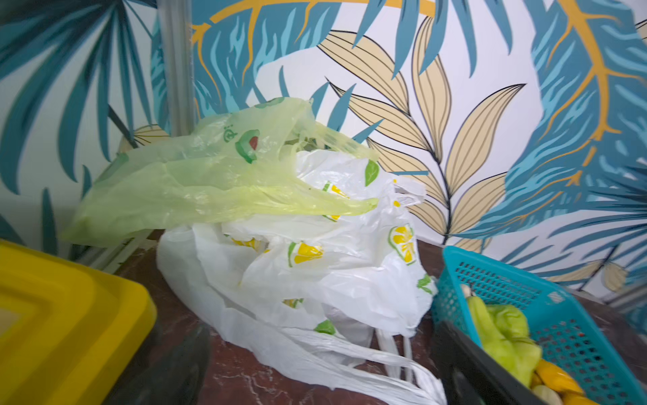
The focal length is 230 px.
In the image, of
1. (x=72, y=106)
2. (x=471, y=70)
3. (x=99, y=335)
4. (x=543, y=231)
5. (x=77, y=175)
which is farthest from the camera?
(x=543, y=231)

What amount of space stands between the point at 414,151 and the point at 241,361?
1.473ft

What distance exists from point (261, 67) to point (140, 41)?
0.177 m

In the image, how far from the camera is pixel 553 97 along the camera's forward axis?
0.395m

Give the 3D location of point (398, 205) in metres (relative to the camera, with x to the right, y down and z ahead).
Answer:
(0.117, 0.006, 0.348)

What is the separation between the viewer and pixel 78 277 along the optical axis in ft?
0.426

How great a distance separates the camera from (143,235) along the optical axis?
1.140 feet

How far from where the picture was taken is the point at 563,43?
353mm

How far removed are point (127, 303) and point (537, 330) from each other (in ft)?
2.018

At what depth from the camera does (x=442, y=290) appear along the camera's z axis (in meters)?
0.368

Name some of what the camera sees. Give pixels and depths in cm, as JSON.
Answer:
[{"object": "yellow-green bag", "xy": [196, 182], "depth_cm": 25.9}]

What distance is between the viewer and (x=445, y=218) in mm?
560

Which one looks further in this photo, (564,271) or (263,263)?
(564,271)

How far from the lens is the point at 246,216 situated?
281 mm

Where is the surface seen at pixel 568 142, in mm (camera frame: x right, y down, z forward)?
(473, -106, 434)

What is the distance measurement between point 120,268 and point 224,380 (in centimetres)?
20.0

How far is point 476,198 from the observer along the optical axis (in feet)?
1.712

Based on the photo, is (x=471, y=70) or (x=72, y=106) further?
(x=471, y=70)
